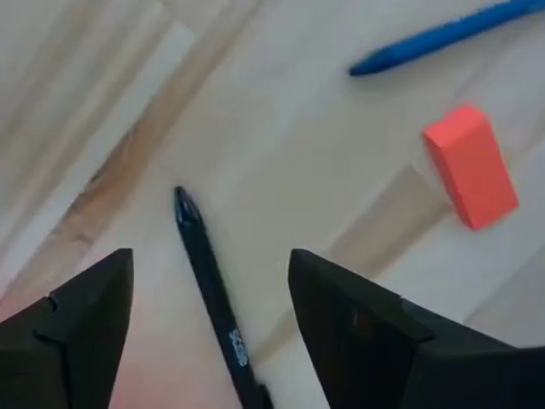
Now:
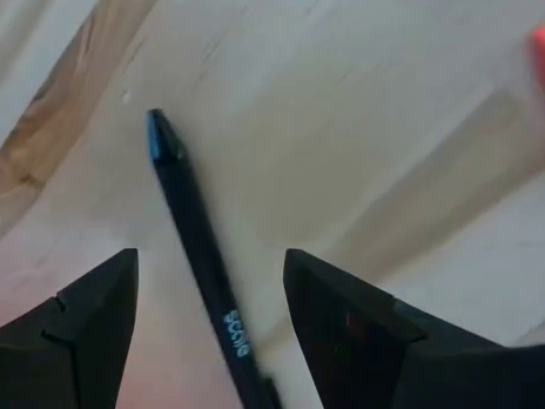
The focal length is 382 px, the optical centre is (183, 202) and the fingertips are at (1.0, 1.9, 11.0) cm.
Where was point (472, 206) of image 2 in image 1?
[398, 245]
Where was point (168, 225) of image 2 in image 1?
[188, 270]
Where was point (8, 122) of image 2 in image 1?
[70, 197]
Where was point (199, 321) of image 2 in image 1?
[208, 339]
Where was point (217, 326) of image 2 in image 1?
[222, 341]
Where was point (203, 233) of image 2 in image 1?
[213, 274]
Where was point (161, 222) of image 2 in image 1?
[182, 268]
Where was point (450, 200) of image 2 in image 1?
[383, 241]
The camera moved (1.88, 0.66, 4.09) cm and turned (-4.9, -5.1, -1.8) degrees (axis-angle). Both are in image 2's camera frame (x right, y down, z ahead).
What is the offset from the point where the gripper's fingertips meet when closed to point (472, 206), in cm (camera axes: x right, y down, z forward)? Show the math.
Same point in image 1: (398, 245)
Lens distortion: small
Corrected for the turn = (398, 245) rotated by (4.9, 5.1, 1.8) degrees = (442, 221)
Disparity in x = 442 − 472 = -30 px
Pixels from centre = 442 − 183 = 259 px
Depth = (focal length × move right − pixels from centre × move ahead) / disparity = (382 × 1.88 − 259 × 4.09) / (-30) = (718.16 − 1059.31) / (-30) = -341.15 / (-30) = 11.4 cm
Right of the camera ≈ 8.8 cm
Down from the camera ≈ 0.1 cm
Offset = (right, down, depth) − fingertips = (8.8, 0.1, 11.4) − (1.0, 1.9, 11.0) = (7.8, -1.8, 0.4) cm
If I closed now, would that point be between the fingertips? no
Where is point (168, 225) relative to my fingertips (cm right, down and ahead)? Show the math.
Same point in image 1: (188, 270)
Lens distortion: small
Corrected for the turn = (188, 270) rotated by (4.9, 5.1, 1.8) degrees = (220, 238)
Disparity in x = 220 − 168 = 52 px
Pixels from centre = 220 − 183 = 37 px
Depth = (focal length × move right − pixels from centre × move ahead) / disparity = (382 × 1.88 − 37 × 4.09) / 52 = (718.16 − 151.33) / 52 = 566.83 / 52 = 10.9 cm
Right of the camera = (x − centre x) × depth / focal length = (168 − 183) × 10.9 / 382 = -0.4 cm
Down from the camera = (y − centre y) × depth / focal length = (225 − 202) × 10.9 / 382 = 0.7 cm
Offset = (right, down, depth) − fingertips = (-0.4, 0.7, 10.9) − (1.0, 1.9, 11.0) = (-1.4, -1.2, -0.1) cm
If I closed now, would that point be between the fingertips? maybe
